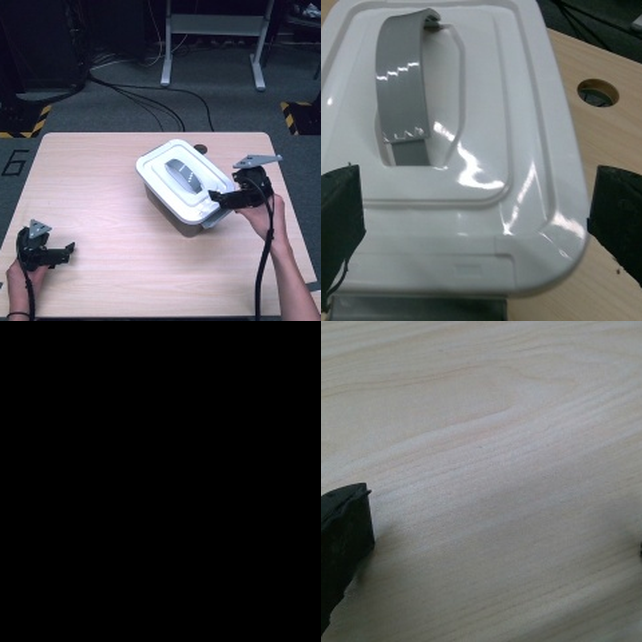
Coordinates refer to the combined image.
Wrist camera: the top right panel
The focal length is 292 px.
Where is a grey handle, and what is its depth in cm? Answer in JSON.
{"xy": [406, 94], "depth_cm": 15.9}
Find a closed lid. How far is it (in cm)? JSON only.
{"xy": [436, 166], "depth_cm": 16.3}
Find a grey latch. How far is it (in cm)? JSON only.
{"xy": [416, 308], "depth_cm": 14.0}
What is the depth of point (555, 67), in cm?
19.0
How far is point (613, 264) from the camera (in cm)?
24.5
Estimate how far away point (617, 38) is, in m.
1.387
